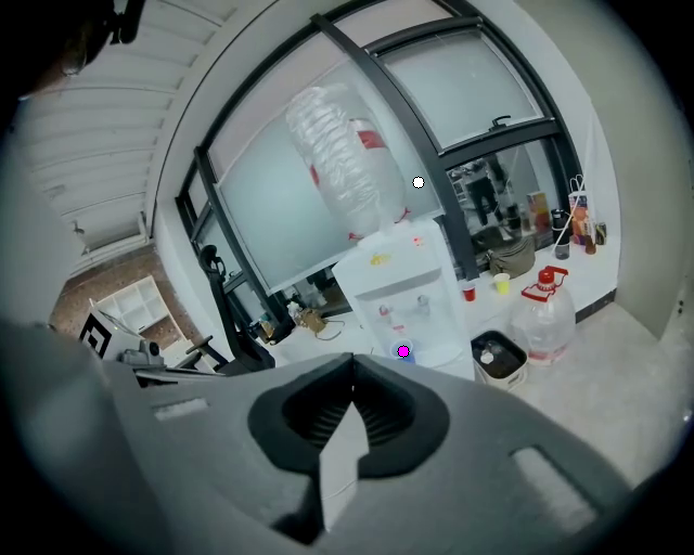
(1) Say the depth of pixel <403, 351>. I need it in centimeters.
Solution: 47.3
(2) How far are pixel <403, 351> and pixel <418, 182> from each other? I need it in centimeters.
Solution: 86.3
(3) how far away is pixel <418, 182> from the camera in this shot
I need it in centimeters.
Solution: 81.6
